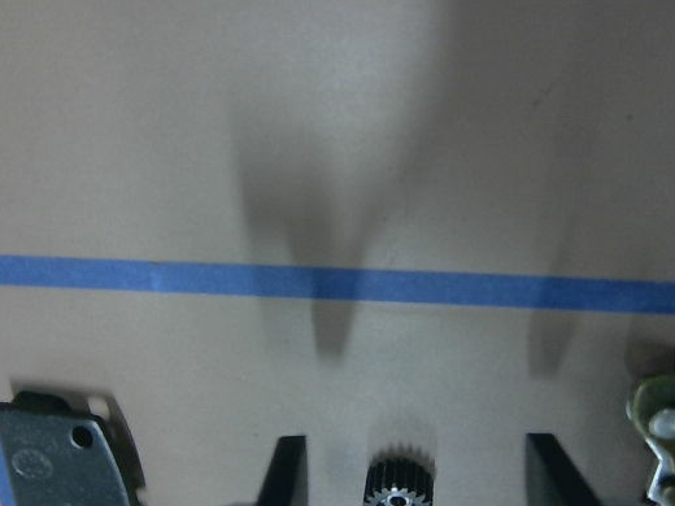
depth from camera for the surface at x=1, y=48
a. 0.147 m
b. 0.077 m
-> a. 0.147 m
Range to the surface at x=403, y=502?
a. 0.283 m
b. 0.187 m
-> b. 0.187 m
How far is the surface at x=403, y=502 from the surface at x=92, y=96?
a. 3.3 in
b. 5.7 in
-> b. 5.7 in
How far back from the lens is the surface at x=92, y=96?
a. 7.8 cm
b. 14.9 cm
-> b. 14.9 cm
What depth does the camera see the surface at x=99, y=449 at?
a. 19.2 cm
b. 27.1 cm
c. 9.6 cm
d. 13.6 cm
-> a. 19.2 cm
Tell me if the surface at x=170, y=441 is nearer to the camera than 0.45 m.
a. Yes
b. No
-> a. Yes
